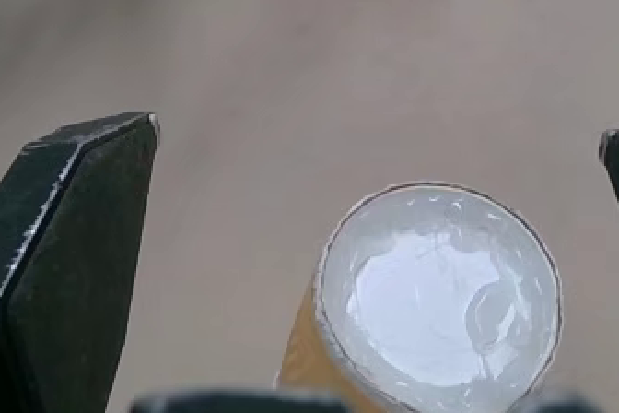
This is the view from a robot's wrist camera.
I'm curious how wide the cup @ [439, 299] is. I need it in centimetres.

5.0 cm

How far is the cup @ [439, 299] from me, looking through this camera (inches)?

6.0 in

